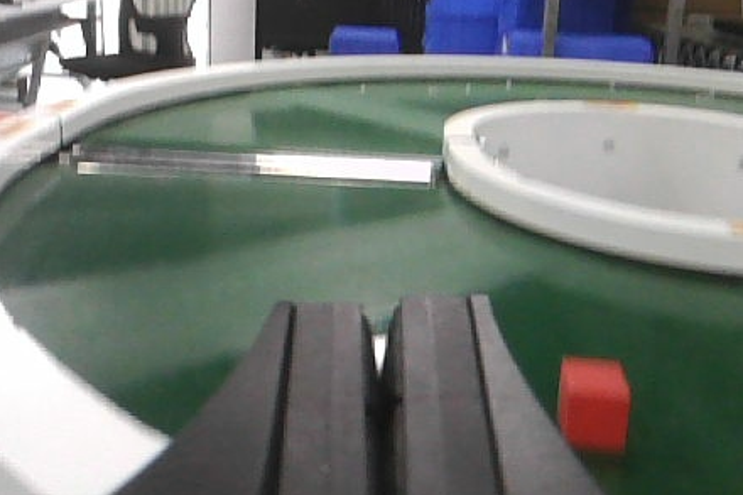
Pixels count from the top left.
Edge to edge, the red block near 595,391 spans 4 centimetres.
